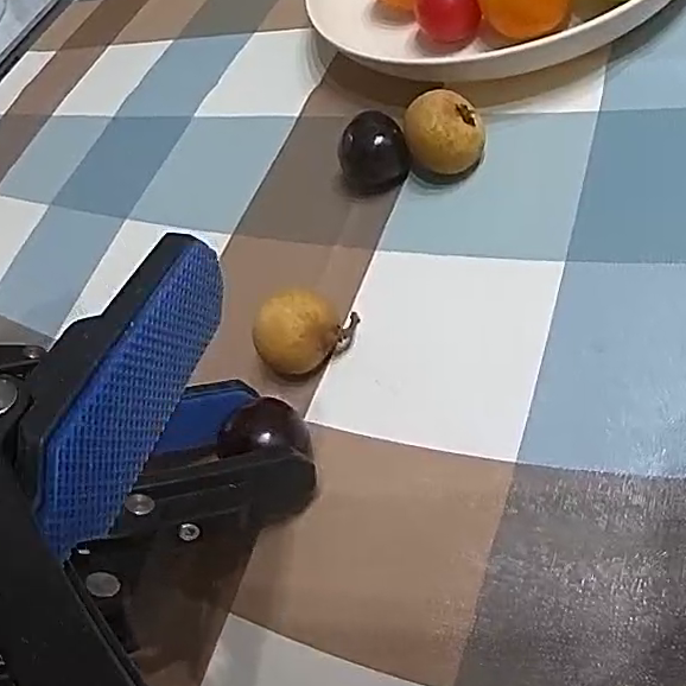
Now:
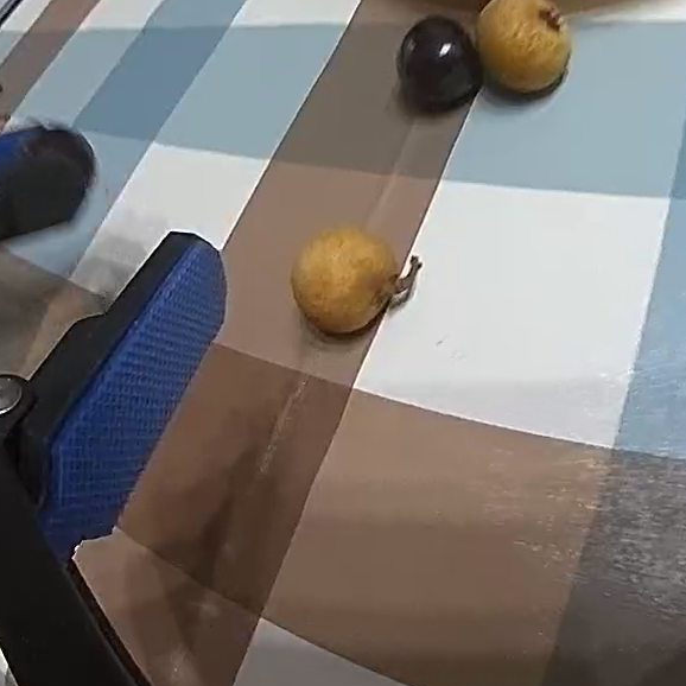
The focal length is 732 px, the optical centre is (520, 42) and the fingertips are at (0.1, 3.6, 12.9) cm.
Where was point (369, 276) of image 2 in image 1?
[315, 326]
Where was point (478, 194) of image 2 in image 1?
[407, 261]
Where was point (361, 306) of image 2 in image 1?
[309, 352]
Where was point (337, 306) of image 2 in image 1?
[290, 351]
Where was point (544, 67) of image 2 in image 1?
[460, 154]
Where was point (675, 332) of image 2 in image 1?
[569, 370]
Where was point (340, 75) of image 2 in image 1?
[290, 161]
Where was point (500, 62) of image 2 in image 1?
[423, 151]
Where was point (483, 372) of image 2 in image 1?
[413, 404]
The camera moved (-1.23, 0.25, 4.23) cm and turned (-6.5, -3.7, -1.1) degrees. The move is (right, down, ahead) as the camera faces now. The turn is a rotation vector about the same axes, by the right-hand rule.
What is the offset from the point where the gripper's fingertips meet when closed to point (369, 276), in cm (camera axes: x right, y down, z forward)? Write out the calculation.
Match in image 1: (315, 326)
Lens distortion: too large to triangulate
Depth ≈ 18.3 cm
Right of the camera ≈ -4.0 cm
Down from the camera ≈ 6.2 cm
Offset = (right, down, depth) - fingertips = (-4.0, 6.2, 18.3) - (0.1, 3.6, 12.9) = (-4.1, 2.6, 5.4) cm
Between the fingers? no
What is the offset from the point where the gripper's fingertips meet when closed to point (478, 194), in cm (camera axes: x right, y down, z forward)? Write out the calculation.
Match in image 1: (407, 261)
Lens distortion: too large to triangulate
Depth ≈ 21.5 cm
Right of the camera = (x - centre x) · depth / focal length = (478 - 520) · 21.5 / 732 = -1.2 cm
Down from the camera = (y - centre y) · depth / focal length = (194 - 42) · 21.5 / 732 = 4.5 cm
Offset = (right, down, depth) - fingertips = (-1.2, 4.5, 21.5) - (0.1, 3.6, 12.9) = (-1.3, 0.9, 8.6) cm
Between the fingers? no
